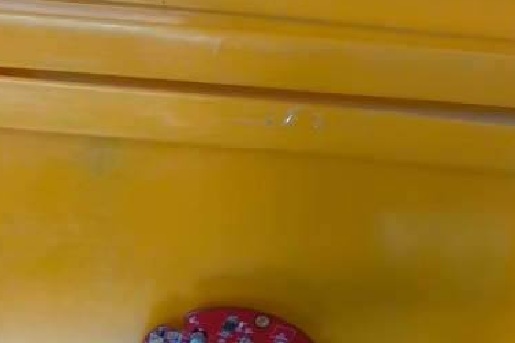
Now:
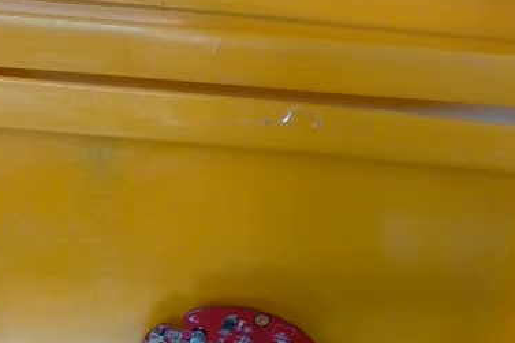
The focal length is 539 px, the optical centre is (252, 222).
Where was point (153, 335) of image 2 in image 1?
[153, 336]
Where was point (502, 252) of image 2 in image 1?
[503, 252]
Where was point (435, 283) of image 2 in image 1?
[436, 284]
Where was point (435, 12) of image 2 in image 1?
[436, 12]
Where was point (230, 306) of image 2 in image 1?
[230, 307]
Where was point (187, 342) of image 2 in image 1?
out of view
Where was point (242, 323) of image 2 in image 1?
[242, 324]
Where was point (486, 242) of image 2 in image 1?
[488, 243]
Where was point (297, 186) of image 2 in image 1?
[297, 186]
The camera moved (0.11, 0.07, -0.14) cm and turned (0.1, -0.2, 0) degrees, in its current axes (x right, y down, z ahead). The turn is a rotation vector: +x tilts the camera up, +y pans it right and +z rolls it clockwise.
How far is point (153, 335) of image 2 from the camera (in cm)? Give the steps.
Same point in image 1: (153, 336)
Lens distortion: small
Corrected for the turn = (153, 336) rotated by (-0.1, 0.2, 0) degrees = (155, 337)
Parallax in x = 155 - 153 = 2 px, too small to triangulate
Estimated depth ≈ 24.2 cm
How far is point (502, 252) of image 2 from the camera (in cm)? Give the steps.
Same point in image 1: (503, 252)
Lens distortion: small
Corrected for the turn = (503, 252) rotated by (-0.1, 0.2, 0) degrees = (505, 253)
Parallax in x = 505 - 502 = 3 px, too small to triangulate
Estimated depth ≈ 24.6 cm
